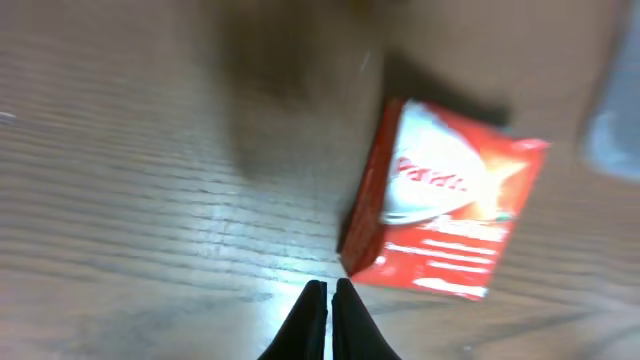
A grasp on the red-and-white Panadol box requires a jaw opening of about 7.2 cm.
